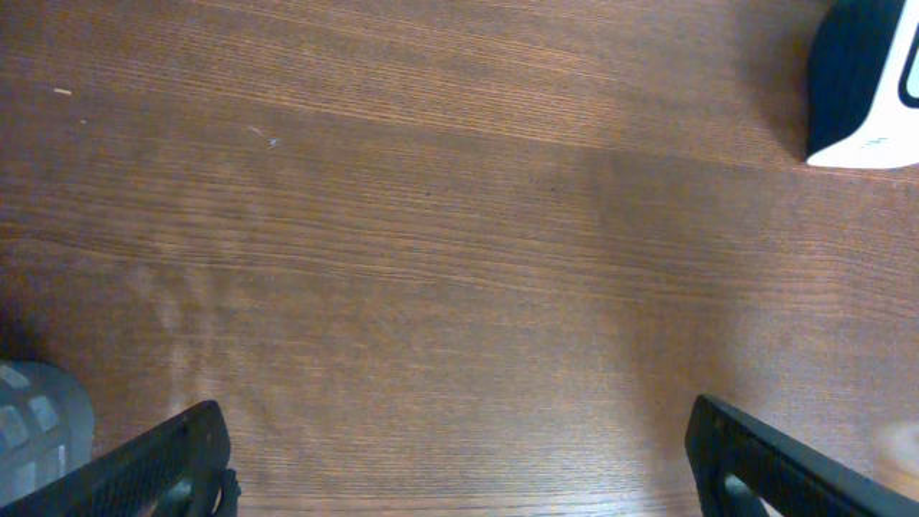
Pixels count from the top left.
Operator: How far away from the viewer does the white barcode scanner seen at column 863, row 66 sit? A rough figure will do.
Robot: 0.30 m
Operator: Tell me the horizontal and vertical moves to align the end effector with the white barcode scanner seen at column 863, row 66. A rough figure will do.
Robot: right by 0.26 m, up by 0.05 m
